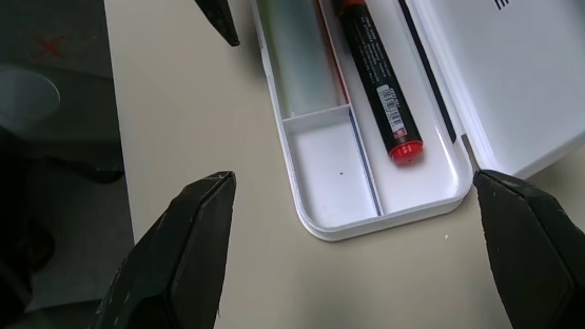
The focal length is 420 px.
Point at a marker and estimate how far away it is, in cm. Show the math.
Location: (401, 136)
Edges: (360, 74), (389, 63)
Size in pixels = sqrt((389 - 360)**2 + (74 - 63)**2) = 31 px
True size ~ 1.6 cm
Distance from the camera = focal length * true size / size in pixels = 420 * 1.6 / 31 = 21.7 cm
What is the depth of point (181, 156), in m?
0.221
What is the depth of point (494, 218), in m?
0.108
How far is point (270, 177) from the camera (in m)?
0.216
